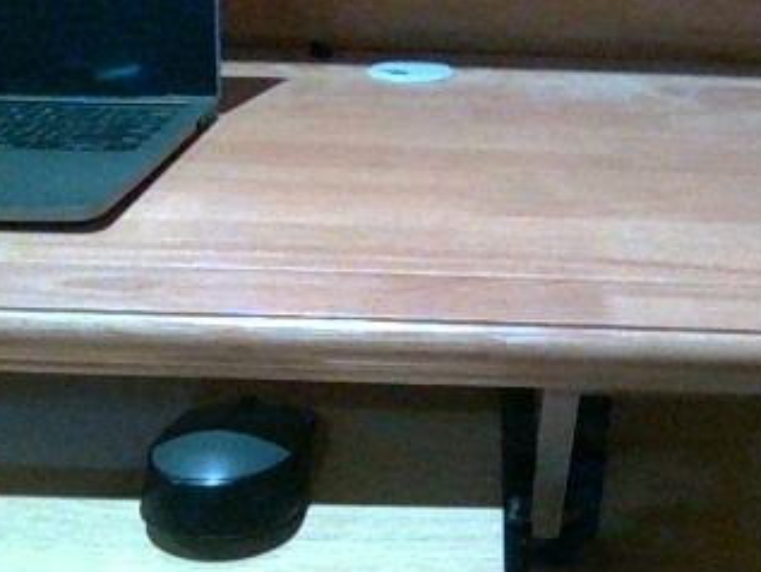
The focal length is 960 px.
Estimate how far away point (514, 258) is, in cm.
38.2
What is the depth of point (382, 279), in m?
0.359
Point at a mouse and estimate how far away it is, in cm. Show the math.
Position in the image: (231, 469)
Edge pixels: (146, 470), (311, 488)
Size in the image = √((311 − 146)² + (488 − 470)²) = 166 px
Real size ≈ 5.9 cm
Distance from the camera = focal length × real size ÷ size in the image = 960 × 5.9 ÷ 166 = 34.1 cm
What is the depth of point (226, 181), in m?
0.462
